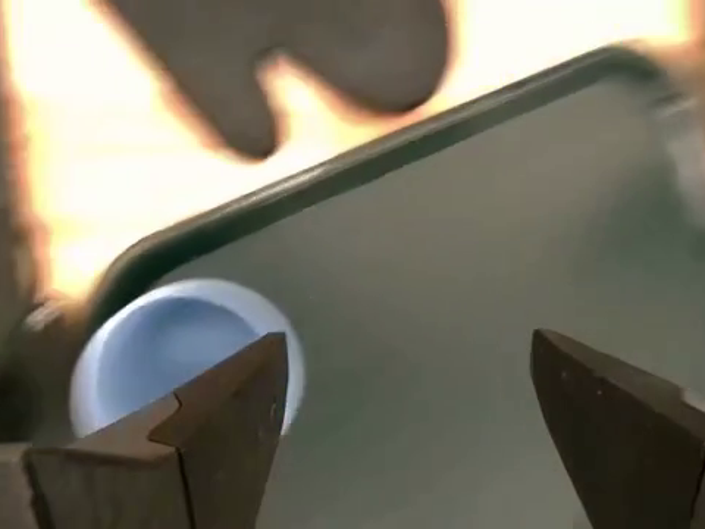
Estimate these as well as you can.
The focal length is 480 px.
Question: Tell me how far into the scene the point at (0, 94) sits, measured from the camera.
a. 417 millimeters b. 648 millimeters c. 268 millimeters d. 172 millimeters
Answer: c

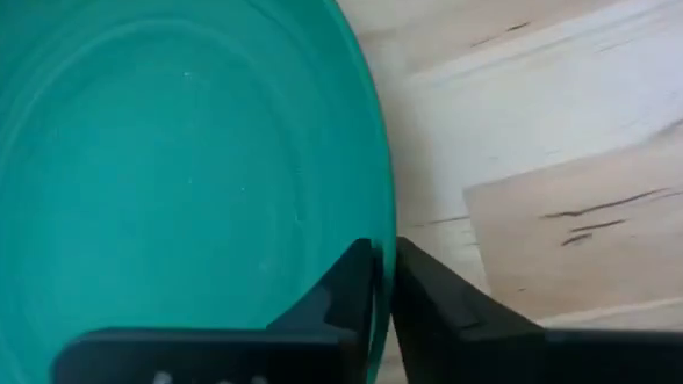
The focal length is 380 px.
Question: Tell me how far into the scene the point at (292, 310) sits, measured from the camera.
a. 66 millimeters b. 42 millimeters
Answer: a

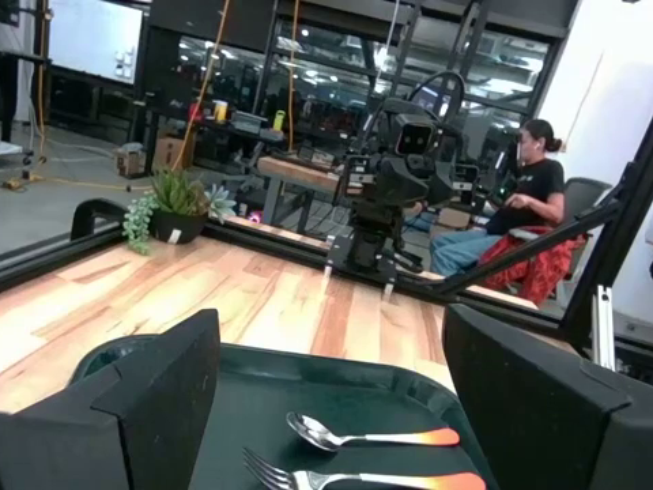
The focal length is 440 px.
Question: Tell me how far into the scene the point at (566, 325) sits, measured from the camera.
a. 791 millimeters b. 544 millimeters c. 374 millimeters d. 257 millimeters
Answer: a

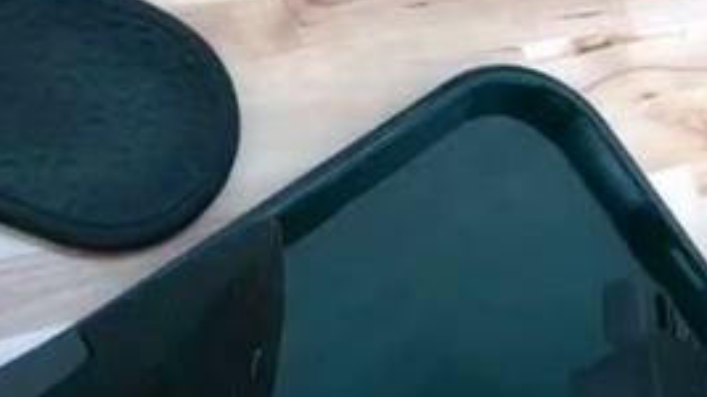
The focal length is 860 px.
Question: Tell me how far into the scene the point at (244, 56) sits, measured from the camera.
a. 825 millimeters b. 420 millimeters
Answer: b

